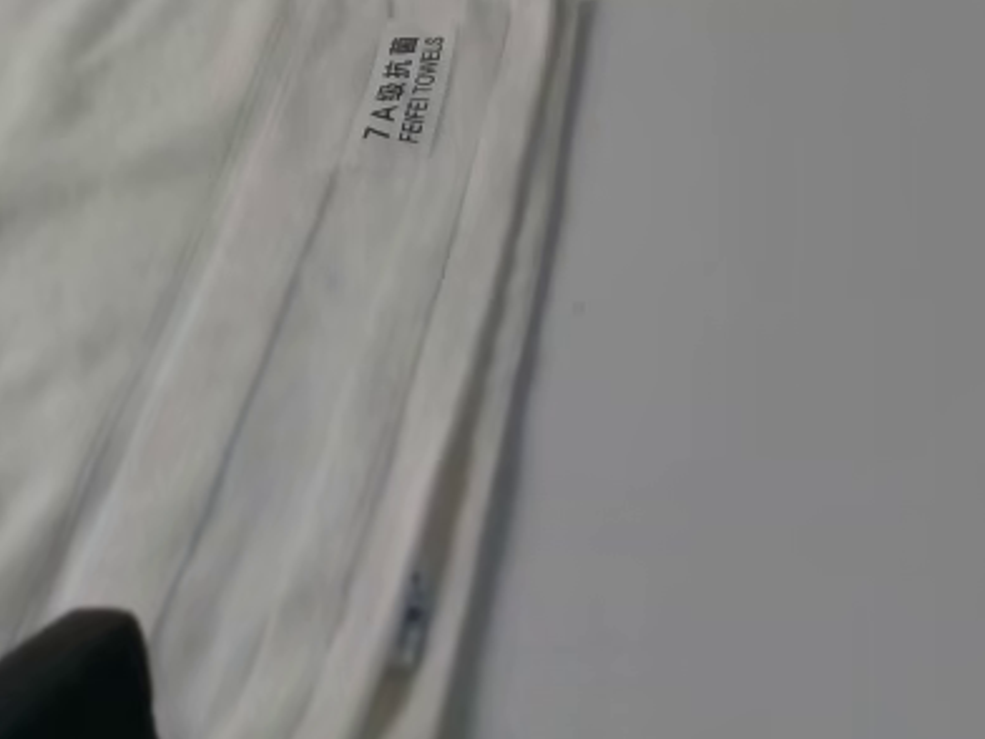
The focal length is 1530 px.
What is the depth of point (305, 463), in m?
0.449
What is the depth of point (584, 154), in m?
0.530
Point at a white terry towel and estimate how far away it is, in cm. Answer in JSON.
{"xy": [219, 227], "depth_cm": 51.5}
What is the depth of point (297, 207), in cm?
52.0
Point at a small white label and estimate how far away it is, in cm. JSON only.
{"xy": [403, 101], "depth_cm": 55.2}
